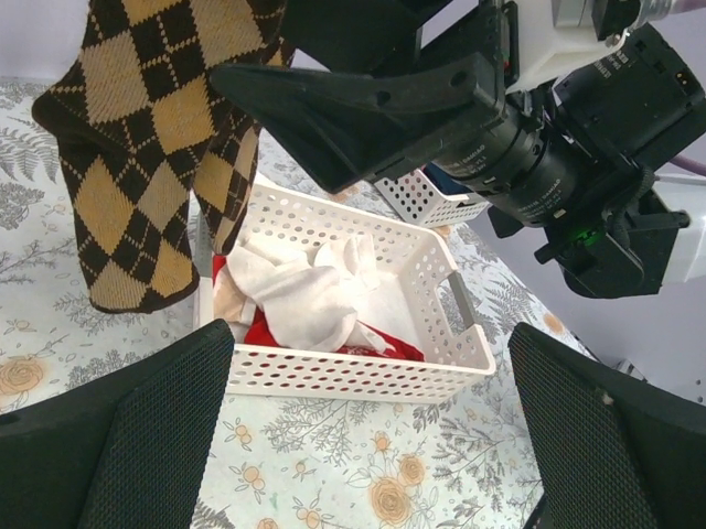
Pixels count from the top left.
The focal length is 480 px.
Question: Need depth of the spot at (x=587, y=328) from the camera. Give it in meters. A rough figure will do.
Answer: 0.83m.

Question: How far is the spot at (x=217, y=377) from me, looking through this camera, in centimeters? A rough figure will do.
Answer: 14cm.

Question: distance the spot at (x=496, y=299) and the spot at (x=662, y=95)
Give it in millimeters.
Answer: 532mm.

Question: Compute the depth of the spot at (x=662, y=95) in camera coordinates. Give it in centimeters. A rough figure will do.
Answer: 22cm.

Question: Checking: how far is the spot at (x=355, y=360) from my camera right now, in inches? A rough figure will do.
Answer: 16in.

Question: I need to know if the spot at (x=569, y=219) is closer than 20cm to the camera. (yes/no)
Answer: No.

